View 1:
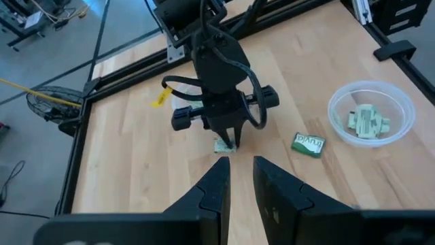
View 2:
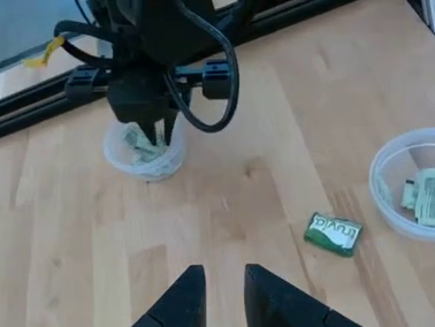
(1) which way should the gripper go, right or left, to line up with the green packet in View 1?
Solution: right
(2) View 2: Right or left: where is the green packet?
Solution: right
